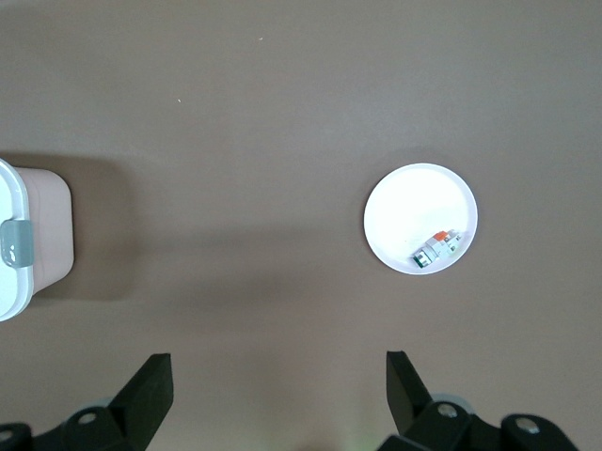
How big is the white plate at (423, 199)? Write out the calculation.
True span ≈ 18.5 cm
Opposite edges: (364, 218), (477, 218)
Apparent span = 477 − 364 = 113 px
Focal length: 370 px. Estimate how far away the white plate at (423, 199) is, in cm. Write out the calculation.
Distance = focal length × true span ÷ apparent span = 370 × 18.5 ÷ 113 = 60.6 cm
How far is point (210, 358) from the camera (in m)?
0.670
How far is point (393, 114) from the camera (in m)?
0.588
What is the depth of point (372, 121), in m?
0.591
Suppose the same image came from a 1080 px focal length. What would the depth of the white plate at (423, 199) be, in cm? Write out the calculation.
Distance = focal length × true span ÷ apparent span = 1080 × 18.5 ÷ 113 = 176.8 cm
